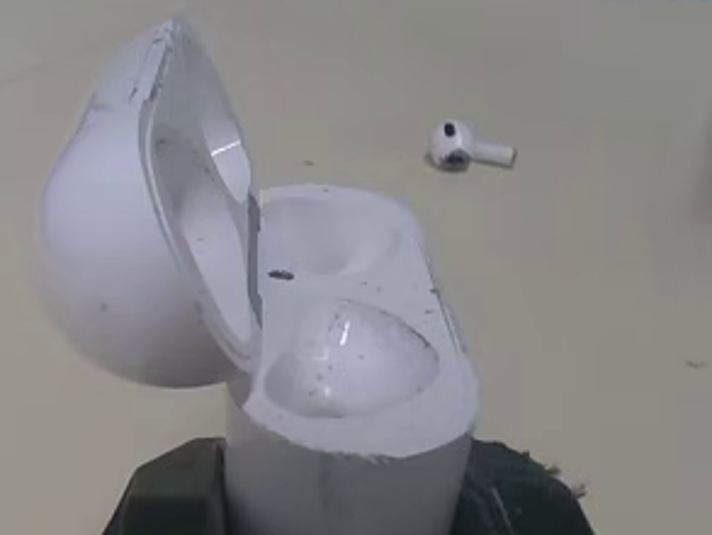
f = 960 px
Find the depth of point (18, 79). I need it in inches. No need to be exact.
about 13 inches
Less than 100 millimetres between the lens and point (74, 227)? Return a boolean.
true
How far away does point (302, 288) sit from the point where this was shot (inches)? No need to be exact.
about 3 inches
